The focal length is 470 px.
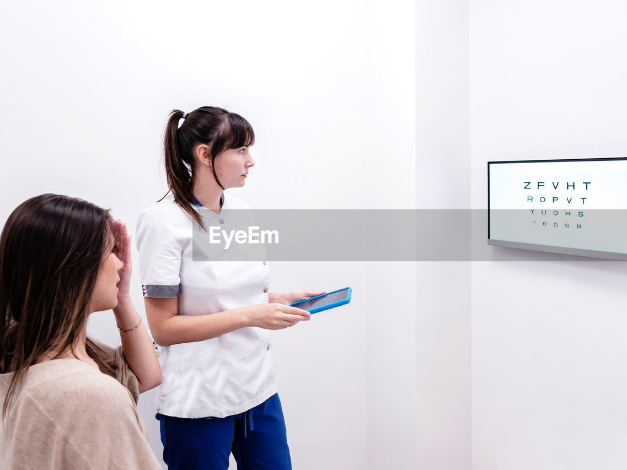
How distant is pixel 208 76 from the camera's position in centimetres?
190

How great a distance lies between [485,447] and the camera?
223cm

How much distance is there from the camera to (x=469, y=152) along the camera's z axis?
87.4 inches

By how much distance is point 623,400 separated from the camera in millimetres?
1668

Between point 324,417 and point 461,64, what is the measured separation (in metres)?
1.78

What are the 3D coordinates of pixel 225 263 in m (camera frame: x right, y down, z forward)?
(-0.26, 0.08, 1.39)

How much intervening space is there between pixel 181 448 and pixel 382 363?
1177 mm

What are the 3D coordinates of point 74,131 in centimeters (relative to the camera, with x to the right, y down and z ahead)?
(-86, -37, 165)

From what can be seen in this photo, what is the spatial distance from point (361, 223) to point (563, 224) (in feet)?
2.96

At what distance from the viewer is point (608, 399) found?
1.71 meters

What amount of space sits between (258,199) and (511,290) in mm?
1171

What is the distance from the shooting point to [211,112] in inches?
53.7

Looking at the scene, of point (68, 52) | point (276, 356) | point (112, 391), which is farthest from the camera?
point (276, 356)

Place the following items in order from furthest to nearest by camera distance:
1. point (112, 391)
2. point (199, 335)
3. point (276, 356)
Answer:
point (276, 356) > point (199, 335) > point (112, 391)

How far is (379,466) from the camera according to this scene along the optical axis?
2.33 m

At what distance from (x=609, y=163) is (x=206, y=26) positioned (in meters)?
1.57

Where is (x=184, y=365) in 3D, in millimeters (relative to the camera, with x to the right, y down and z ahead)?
(-376, 380, 1348)

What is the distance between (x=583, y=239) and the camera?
1705mm

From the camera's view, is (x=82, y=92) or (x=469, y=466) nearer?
(x=82, y=92)

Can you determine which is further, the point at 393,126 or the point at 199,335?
the point at 393,126

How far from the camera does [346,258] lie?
2309 millimetres

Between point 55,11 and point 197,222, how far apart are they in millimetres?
967

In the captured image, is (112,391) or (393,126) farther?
(393,126)
